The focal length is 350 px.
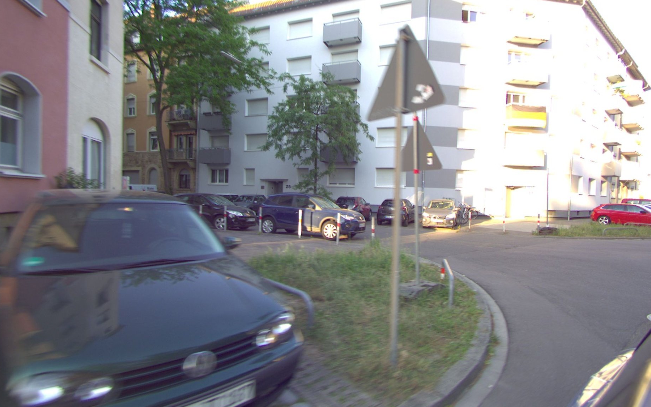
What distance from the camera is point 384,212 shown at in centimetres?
1919

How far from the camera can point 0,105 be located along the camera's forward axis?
719 cm

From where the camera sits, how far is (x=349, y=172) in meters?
26.3

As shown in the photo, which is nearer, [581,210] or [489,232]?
[489,232]

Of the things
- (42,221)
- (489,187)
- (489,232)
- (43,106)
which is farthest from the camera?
(489,187)

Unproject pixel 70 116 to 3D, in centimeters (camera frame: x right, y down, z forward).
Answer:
(-684, -225, 934)

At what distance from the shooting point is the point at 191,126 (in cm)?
3102

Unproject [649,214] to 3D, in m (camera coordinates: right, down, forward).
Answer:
(19.30, 0.64, 21.19)

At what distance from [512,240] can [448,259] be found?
20.1 ft

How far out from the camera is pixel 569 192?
26.0 metres

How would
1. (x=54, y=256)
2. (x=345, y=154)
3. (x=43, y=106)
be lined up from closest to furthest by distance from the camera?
(x=54, y=256)
(x=43, y=106)
(x=345, y=154)

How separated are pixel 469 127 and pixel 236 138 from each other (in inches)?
719

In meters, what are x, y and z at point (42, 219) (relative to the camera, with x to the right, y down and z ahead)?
(-2.06, 0.12, 2.53)

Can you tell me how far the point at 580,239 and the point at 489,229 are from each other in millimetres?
4141

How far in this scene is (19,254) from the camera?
7.34 feet

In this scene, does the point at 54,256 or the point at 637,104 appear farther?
the point at 637,104

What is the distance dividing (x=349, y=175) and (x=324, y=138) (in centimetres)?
334

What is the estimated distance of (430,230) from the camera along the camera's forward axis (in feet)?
55.2

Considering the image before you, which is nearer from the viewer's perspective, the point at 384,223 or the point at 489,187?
the point at 384,223

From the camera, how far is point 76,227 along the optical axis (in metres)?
2.58

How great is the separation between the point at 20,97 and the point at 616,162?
39.3 meters

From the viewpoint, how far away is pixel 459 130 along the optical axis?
24774 millimetres

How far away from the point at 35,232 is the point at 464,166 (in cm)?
2564
